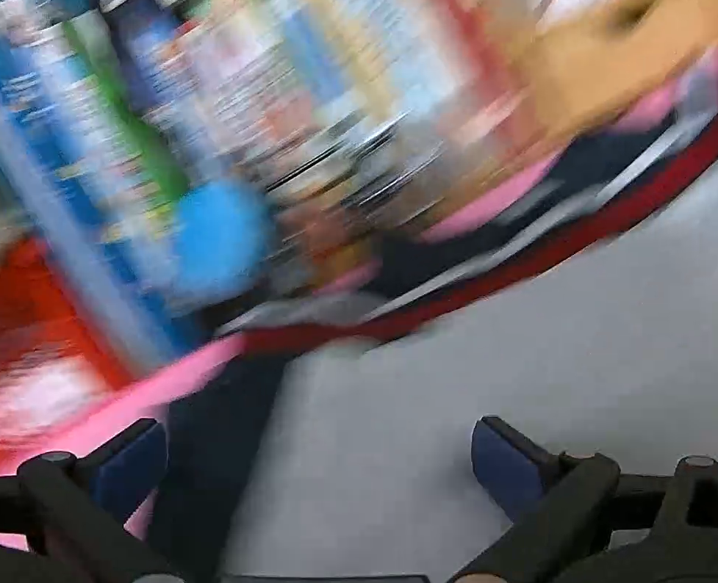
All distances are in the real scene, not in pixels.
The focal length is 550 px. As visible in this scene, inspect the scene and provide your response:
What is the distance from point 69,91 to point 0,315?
0.16 m

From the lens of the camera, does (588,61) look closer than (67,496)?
No

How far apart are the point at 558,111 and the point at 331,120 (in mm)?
174

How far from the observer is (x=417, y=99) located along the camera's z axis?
393 mm

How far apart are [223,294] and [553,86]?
0.29m

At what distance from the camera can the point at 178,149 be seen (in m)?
0.34

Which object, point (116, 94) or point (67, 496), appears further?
point (116, 94)

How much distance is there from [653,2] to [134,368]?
50.3 centimetres

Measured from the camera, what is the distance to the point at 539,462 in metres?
0.11

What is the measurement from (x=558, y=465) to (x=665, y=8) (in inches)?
17.66

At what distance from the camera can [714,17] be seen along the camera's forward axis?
15.11 inches

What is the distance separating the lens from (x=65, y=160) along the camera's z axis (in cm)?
31.3

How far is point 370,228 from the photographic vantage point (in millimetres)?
384

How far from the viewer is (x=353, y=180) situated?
384mm

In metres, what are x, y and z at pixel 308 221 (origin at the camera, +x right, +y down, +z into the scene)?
(-0.035, -0.048, 0.376)

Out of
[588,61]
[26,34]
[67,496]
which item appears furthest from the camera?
[588,61]

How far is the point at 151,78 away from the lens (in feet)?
1.08

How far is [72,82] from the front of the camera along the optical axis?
11.97 inches

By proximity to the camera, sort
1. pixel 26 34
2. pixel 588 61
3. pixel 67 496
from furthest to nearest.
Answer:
pixel 588 61, pixel 26 34, pixel 67 496

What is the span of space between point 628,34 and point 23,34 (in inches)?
17.68

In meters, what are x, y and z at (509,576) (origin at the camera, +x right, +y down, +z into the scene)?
(0.020, 0.036, 0.062)

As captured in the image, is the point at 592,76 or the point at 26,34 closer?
the point at 26,34

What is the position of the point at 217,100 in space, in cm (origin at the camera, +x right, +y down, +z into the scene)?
(-9.6, -13.2, 35.3)
